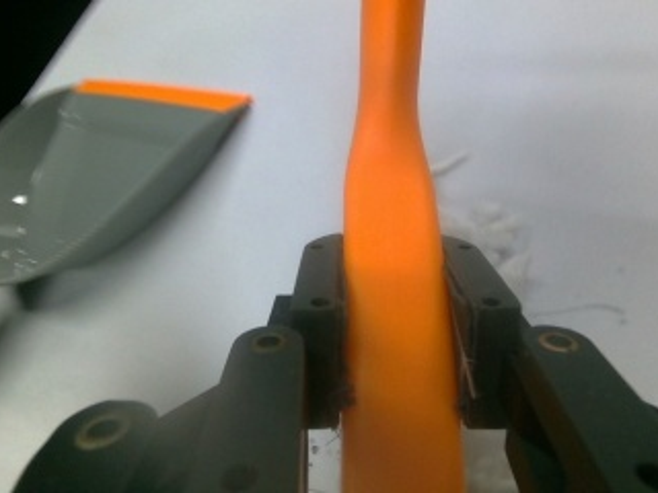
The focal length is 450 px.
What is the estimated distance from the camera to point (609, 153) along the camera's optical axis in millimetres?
149

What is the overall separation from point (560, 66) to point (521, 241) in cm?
7.6

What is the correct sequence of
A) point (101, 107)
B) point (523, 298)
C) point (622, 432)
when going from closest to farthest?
1. point (622, 432)
2. point (523, 298)
3. point (101, 107)

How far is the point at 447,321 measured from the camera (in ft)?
0.275

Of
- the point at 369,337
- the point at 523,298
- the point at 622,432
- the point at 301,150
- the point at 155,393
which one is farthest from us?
the point at 301,150

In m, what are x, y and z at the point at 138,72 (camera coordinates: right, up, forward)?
(-0.133, 0.122, 0.318)

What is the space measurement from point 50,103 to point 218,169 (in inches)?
7.25

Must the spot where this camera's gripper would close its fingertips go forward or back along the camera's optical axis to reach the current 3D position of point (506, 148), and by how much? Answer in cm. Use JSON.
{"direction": "forward", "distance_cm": 5.5}

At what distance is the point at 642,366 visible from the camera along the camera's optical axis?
0.121 m

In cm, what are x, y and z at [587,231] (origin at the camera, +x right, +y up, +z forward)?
(8.5, 0.5, 14.2)

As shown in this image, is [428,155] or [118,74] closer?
[428,155]

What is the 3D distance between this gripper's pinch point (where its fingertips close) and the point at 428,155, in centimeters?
8.8

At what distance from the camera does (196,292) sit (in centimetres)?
20.8

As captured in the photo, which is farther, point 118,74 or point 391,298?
point 118,74

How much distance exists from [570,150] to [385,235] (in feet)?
0.366

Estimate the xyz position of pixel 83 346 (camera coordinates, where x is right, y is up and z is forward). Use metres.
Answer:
(-0.122, -0.050, 0.227)

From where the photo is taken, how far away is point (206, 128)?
0.750ft

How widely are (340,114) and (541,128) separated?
0.091 metres

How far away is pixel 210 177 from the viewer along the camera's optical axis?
0.776 ft

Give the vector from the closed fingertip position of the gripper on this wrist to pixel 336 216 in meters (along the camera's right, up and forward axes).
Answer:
(-0.011, 0.021, 0.078)

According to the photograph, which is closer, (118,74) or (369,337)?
(369,337)

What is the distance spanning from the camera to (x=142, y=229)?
0.241 metres

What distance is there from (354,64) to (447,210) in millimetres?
100

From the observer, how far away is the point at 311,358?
0.254 feet

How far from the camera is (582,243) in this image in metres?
0.141

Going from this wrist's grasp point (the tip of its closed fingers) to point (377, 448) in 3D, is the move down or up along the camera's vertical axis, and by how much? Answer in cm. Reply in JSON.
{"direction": "down", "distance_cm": 2.5}

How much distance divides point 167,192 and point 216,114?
0.051 metres
